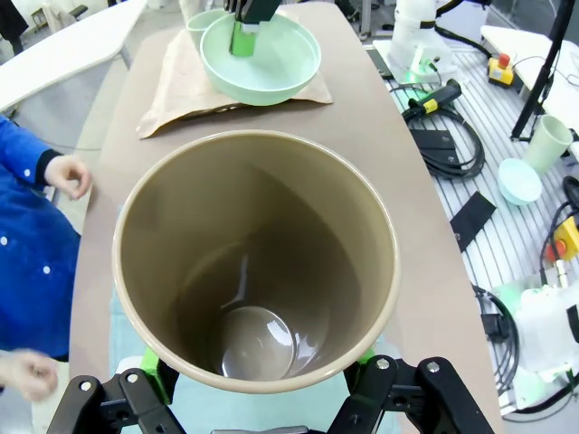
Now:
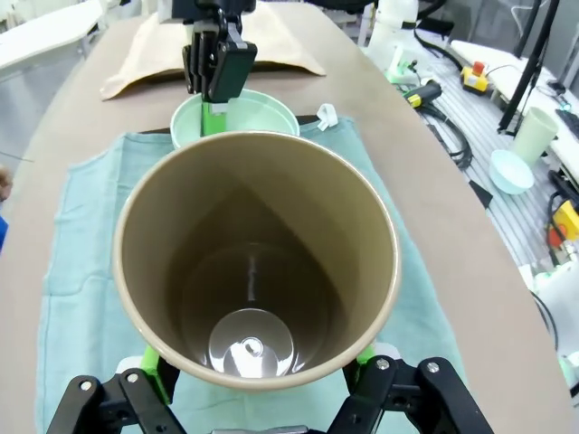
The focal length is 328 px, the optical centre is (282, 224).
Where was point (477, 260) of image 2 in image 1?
[435, 295]
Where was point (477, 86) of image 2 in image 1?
[502, 79]
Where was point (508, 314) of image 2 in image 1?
[454, 343]
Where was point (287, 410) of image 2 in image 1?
[265, 397]
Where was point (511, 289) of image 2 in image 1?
[463, 322]
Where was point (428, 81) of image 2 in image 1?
[448, 81]
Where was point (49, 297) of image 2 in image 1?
[115, 316]
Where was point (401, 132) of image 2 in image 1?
[393, 165]
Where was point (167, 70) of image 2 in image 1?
[191, 111]
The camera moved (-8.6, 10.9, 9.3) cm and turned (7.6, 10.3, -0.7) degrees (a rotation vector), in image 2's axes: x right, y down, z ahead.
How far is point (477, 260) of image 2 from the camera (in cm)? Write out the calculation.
Same point in image 1: (435, 295)
Lens distortion: too large to triangulate
Depth ≈ 31.6 cm
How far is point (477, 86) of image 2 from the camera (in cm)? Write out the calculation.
Same point in image 1: (502, 79)
Lens distortion: too large to triangulate
Depth ≈ 83.1 cm
